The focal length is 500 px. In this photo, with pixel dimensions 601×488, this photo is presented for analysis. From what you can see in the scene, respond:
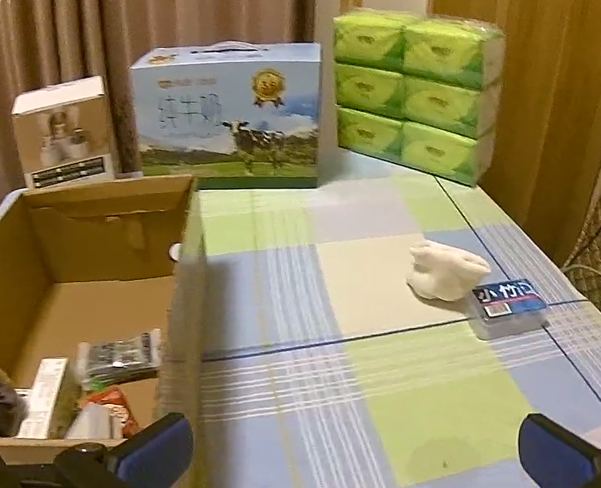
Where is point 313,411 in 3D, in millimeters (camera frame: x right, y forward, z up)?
(9, 416, -144)

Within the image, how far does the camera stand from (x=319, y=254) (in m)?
0.62

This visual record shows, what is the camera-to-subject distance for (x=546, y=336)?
484 mm

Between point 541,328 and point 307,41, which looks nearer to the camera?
point 541,328

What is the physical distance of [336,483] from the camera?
353 mm

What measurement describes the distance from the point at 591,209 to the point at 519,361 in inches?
28.29

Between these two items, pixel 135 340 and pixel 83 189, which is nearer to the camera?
pixel 135 340

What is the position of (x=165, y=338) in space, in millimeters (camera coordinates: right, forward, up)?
(-87, 305, -58)

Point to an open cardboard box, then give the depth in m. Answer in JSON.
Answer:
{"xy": [38, 287], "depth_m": 0.533}

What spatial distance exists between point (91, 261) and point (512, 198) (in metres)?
0.85

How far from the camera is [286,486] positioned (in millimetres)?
352

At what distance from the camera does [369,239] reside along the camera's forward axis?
2.117 ft

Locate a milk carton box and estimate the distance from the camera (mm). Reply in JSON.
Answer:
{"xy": [228, 117], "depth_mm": 702}

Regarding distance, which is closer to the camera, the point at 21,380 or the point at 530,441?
the point at 530,441

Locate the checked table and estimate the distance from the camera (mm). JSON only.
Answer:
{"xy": [371, 394], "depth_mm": 432}

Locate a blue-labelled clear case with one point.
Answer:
(508, 307)

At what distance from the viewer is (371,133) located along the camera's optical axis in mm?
839

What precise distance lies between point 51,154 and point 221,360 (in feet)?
1.31

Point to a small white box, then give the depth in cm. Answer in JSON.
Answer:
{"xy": [65, 131], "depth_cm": 62.6}

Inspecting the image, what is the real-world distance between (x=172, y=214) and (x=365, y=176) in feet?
1.22

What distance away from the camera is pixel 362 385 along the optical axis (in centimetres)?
44.1

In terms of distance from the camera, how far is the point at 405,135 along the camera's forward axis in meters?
0.80
